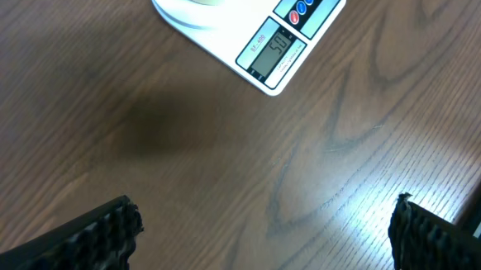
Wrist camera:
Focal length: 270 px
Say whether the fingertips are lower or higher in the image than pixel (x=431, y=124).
Lower.
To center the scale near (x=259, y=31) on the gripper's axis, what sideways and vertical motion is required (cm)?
Left 1 cm; up 3 cm.
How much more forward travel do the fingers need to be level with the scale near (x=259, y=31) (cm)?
25 cm.
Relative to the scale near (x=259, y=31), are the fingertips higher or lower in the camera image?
Lower.
